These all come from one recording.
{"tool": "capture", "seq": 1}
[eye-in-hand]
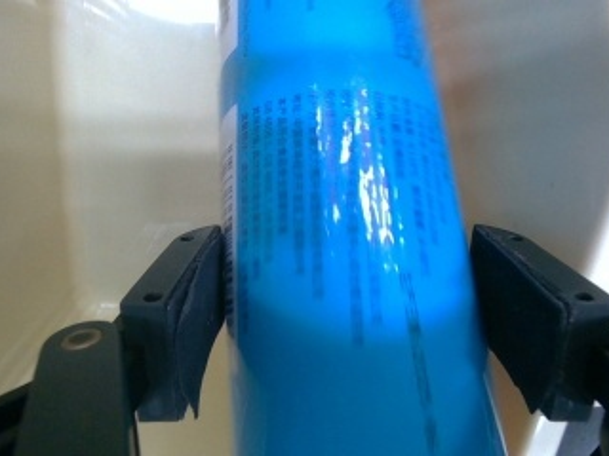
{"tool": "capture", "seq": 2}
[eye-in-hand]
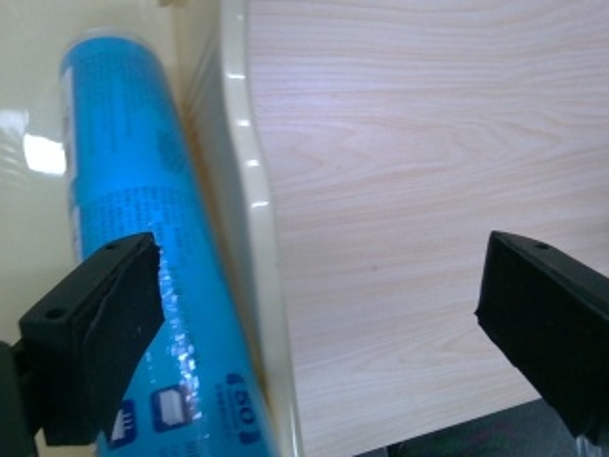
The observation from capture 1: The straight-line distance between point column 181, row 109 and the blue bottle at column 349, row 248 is 15.9 cm.
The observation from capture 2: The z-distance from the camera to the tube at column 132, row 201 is 15.6 cm.
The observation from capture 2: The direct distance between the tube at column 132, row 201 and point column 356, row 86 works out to 22.1 cm.
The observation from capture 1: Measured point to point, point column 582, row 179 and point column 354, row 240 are 5.4 cm apart.
